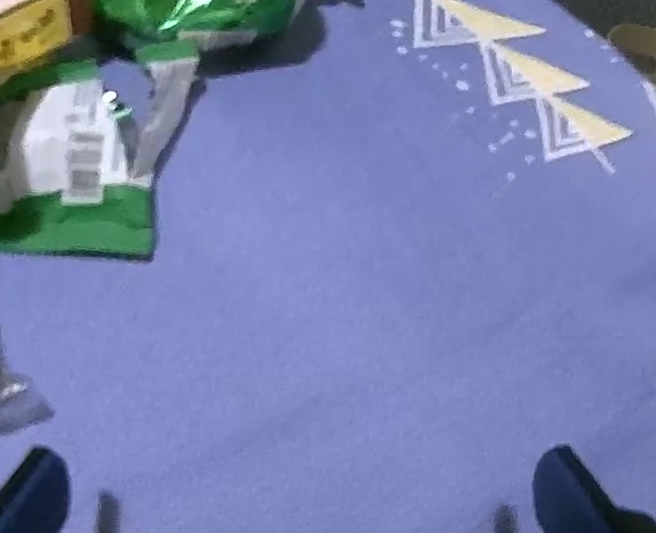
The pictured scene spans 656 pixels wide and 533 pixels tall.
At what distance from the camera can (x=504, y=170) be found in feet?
0.717

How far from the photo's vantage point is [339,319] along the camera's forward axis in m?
0.170

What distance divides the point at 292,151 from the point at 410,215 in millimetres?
48

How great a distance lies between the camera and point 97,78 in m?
0.189

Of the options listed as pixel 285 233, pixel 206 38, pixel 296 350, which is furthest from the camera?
pixel 206 38

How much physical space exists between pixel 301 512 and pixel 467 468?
1.92 inches

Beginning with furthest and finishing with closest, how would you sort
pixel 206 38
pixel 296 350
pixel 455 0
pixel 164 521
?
1. pixel 455 0
2. pixel 206 38
3. pixel 296 350
4. pixel 164 521

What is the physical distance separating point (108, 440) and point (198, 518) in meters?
0.032

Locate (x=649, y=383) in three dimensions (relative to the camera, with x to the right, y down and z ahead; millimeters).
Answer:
(115, 40, 177)

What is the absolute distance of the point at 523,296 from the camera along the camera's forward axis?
187 mm

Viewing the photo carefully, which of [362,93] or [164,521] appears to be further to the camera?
[362,93]

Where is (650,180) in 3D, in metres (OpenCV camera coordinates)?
(0.153, -0.043, 0.237)

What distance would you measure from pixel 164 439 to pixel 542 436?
0.364 feet

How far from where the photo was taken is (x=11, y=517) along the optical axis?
7.8cm

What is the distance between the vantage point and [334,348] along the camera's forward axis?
165mm

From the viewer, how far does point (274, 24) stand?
0.702ft

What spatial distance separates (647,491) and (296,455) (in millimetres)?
116

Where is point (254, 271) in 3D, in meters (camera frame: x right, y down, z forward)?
(-0.022, 0.001, 0.174)

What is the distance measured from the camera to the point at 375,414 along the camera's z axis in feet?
0.511

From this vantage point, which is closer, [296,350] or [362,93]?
[296,350]

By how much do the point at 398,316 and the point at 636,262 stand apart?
10.9cm

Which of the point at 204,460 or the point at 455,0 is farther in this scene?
the point at 455,0

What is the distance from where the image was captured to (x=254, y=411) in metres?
0.150
